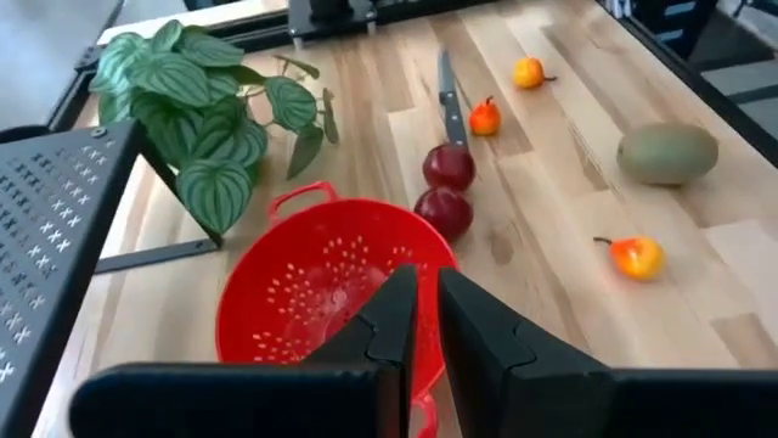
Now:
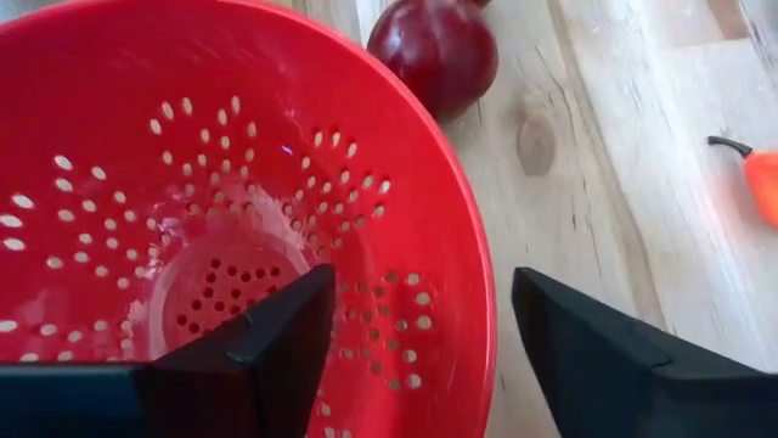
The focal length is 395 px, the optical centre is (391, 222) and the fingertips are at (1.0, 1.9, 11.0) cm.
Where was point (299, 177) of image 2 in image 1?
[387, 267]
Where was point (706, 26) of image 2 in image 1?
[587, 186]
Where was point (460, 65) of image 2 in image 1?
[453, 216]
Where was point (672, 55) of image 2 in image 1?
[570, 202]
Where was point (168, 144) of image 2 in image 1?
[329, 257]
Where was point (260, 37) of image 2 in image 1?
[372, 212]
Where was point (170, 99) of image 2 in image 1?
[333, 238]
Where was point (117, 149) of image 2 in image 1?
[310, 260]
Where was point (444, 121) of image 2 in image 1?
[452, 240]
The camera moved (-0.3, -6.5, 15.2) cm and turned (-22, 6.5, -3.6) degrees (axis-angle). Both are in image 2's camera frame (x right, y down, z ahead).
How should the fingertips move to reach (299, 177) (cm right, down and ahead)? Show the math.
Match in image 1: (387, 267)
Lens distortion: small
With the camera's turn undone = (387, 267) rotated by (22, -6.5, 3.6) degrees = (343, 110)
Disparity in y = 110 − 177 = -67 px
Pixels from centre = 110 − 222 = -112 px
Depth = (focal length × move down − pixels from centre × move ahead) ÷ disparity = (395 × (-6.5) − (-112) × 15.2) ÷ (-67) = (-2567.5 − (-1702.4)) ÷ (-67) = -865.1 ÷ (-67) = 12.9 cm
Right of the camera = (x − centre x) × depth ÷ focal length = (299 − 391) × 12.9 ÷ 395 = -3.0 cm
Down from the camera = (y − centre y) × depth ÷ focal length = (177 − 222) × 12.9 ÷ 395 = -1.5 cm
From the fingertips = (right, down, depth) − fingertips = (-3.0, -1.5, 12.9) − (1.0, 1.9, 11.0) = (-4.0, -3.4, 1.9) cm
Between the fingers? no
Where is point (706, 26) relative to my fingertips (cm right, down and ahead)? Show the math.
Match in image 1: (587, 186)
Lens distortion: small
With the camera's turn undone = (587, 186) rotated by (22, -6.5, 3.6) degrees = (558, 38)
Disparity in x = 558 − 706 = -148 px
Pixels from centre = 558 − 391 = 167 px
Depth = (focal length × move right − pixels from centre × move ahead) ÷ disparity = (395 × (-0.3) − 167 × 15.2) ÷ (-148) = (-118.5 − 2538.4) ÷ (-148) = -2656.9 ÷ (-148) = 18.0 cm
Right of the camera ≈ 14.6 cm
Down from the camera ≈ -9.1 cm
From the fingertips = (right, down, depth) − fingertips = (14.6, -9.1, 18.0) − (1.0, 1.9, 11.0) = (13.6, -11.0, 7.0) cm
Between the fingers? no
